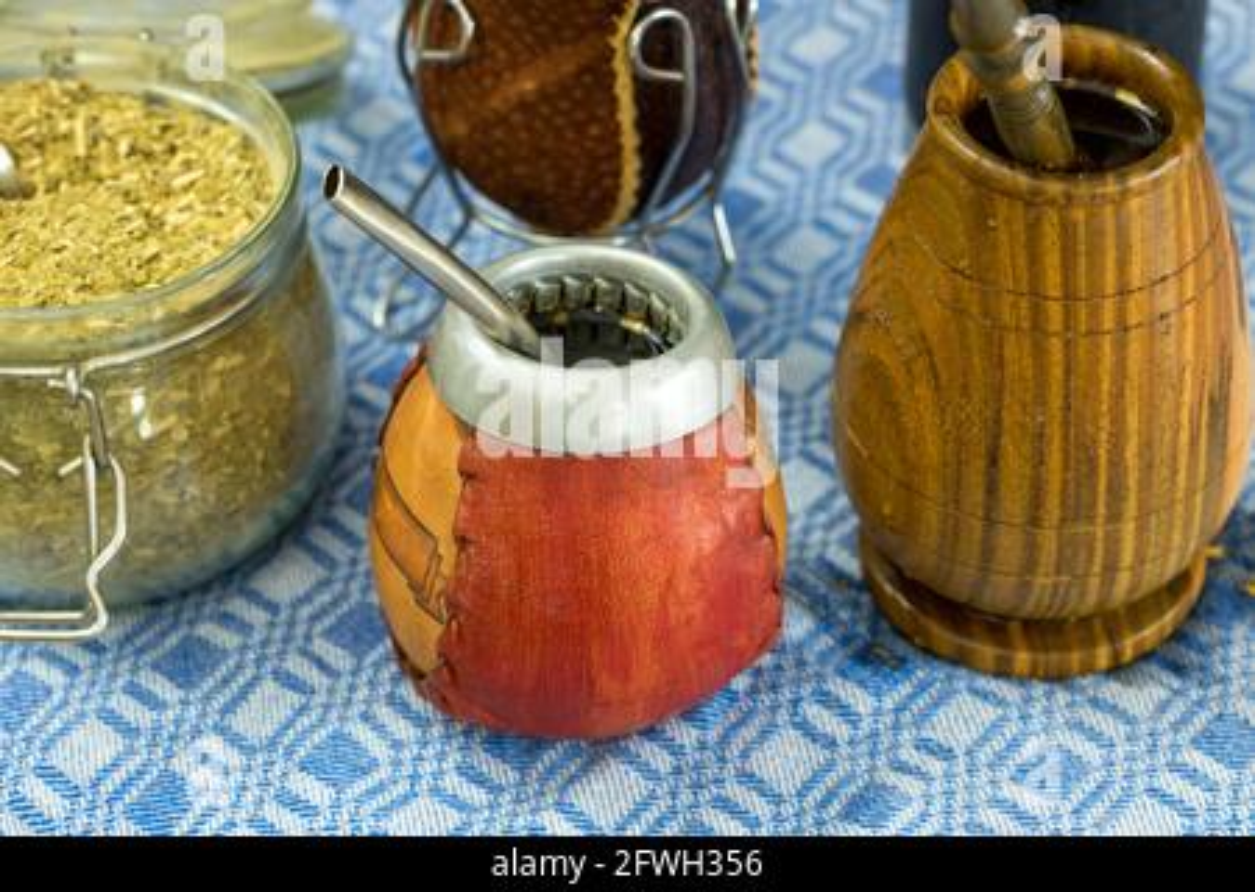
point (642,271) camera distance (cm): 64.3
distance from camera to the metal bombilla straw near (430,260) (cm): 60.9
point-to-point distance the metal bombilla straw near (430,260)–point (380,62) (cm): 24.4
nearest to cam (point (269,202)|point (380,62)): point (269,202)
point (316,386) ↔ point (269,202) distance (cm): 4.1
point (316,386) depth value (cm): 70.0
